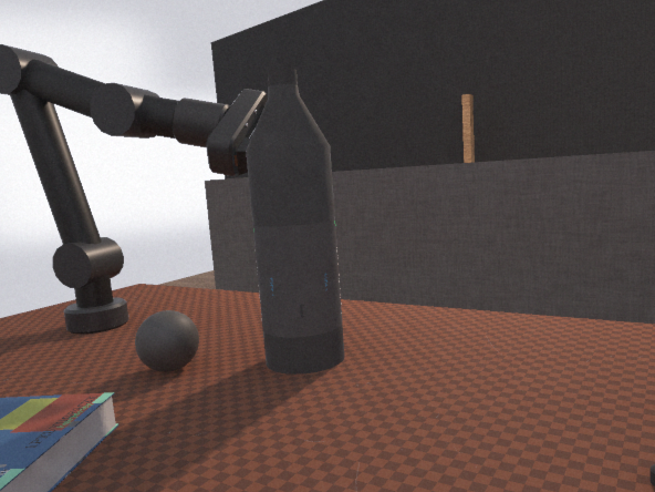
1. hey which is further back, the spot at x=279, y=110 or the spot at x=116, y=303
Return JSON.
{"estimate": "spot at x=116, y=303"}
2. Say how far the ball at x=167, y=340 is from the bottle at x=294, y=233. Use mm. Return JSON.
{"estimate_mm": 177}
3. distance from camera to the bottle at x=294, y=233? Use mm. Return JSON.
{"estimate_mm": 531}
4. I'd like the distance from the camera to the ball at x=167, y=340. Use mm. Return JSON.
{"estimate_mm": 561}
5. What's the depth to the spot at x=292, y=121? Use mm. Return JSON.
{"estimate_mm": 531}
